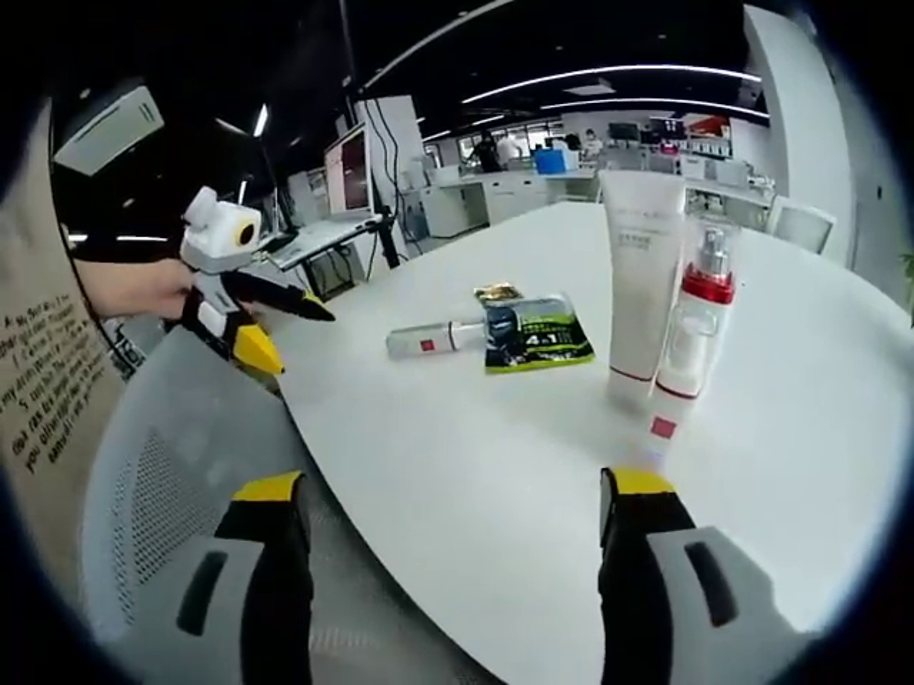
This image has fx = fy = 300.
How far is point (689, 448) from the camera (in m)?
0.172
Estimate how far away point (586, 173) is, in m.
2.216
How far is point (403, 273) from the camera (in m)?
0.662
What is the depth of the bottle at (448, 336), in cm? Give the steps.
Real size ≈ 12.1 cm
Edge pixels: (387, 344), (484, 332)
Apparent size = √((484 - 387)² + (344 - 332)²) = 98 px
Distance = focal length · real size / apparent size = 300 · 12.1 / 98 = 37.0 cm
